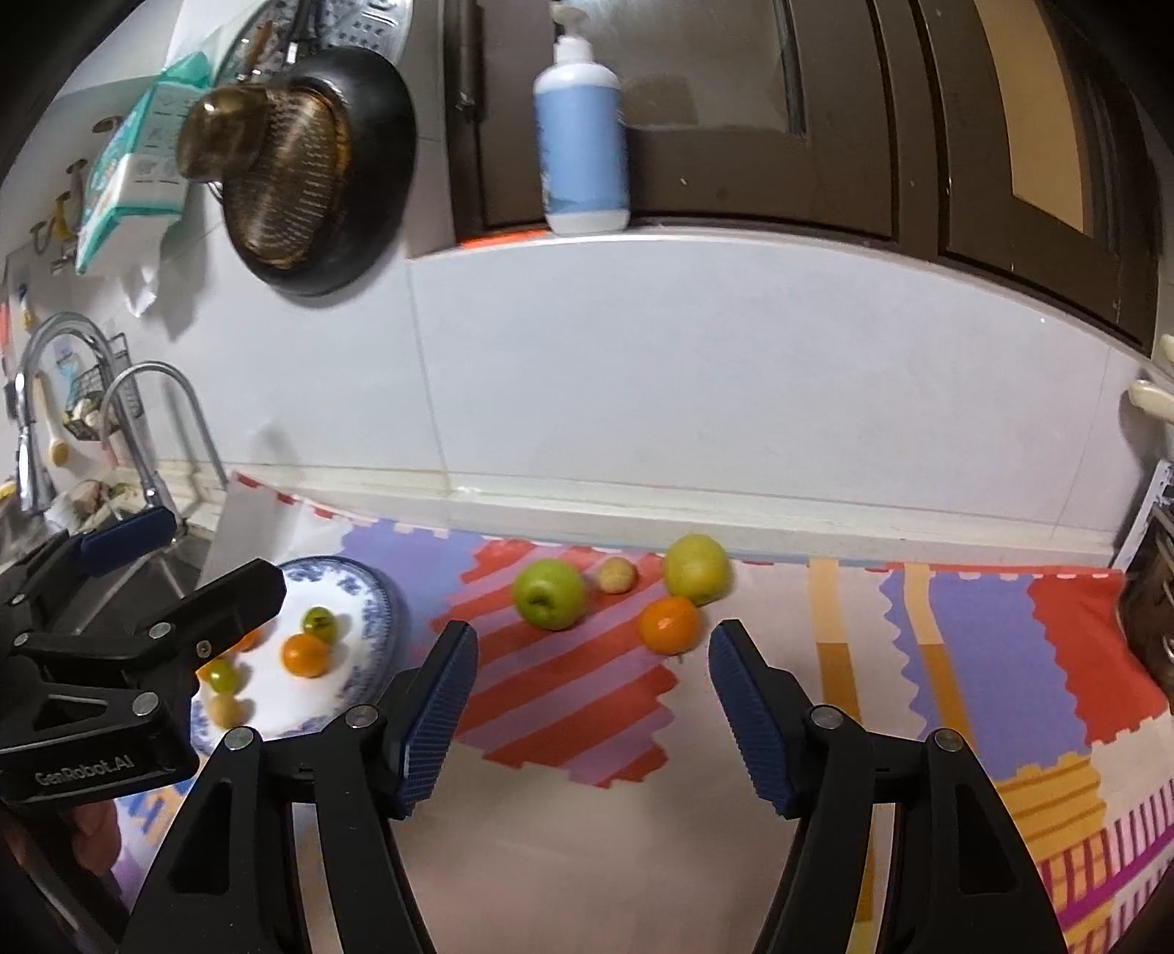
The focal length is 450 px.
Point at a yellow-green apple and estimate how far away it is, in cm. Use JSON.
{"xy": [695, 567], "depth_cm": 29.8}
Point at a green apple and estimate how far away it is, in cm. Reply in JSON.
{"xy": [549, 593], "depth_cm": 28.8}
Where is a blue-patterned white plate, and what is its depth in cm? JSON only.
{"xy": [371, 595], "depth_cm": 32.4}
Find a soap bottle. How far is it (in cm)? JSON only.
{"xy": [584, 140], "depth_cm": 22.0}
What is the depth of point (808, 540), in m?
0.32
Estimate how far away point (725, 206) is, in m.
0.27
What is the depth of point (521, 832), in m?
0.19
